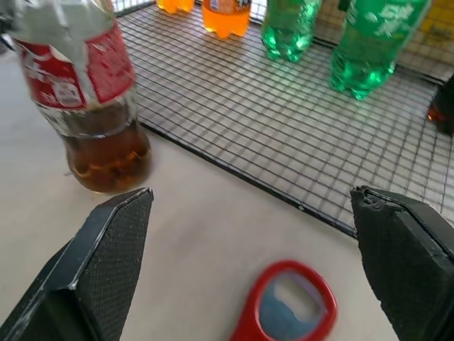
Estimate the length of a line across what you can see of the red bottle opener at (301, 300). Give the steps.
Real size ~ 5.1 cm
Edges: (246, 300), (335, 300)
Size in pixels = 335 - 246 = 89 px
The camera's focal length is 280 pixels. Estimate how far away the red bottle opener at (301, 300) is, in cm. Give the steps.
Distance = focal length * real size / size in pixels = 280 * 5.1 / 89 = 16.0 cm
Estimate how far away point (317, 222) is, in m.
0.20
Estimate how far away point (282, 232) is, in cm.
18.9
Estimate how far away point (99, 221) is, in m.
0.07
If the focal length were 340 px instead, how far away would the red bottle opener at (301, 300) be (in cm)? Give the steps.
Distance = focal length * real size / size in pixels = 340 * 5.1 / 89 = 19.5 cm
